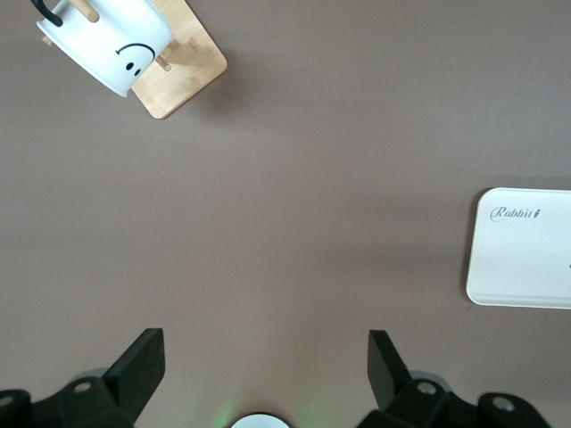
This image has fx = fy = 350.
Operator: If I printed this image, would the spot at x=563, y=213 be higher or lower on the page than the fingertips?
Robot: higher
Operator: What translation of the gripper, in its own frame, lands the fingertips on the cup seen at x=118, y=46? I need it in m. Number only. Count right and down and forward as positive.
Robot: -0.150, -0.208, 0.176
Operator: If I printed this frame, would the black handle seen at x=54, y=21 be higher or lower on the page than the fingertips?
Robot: higher
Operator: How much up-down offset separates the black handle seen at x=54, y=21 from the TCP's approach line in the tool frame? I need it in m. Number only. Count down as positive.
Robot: -0.222
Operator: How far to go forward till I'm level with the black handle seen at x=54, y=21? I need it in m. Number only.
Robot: 0.158
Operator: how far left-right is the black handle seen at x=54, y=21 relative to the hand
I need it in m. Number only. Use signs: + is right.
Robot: -0.196
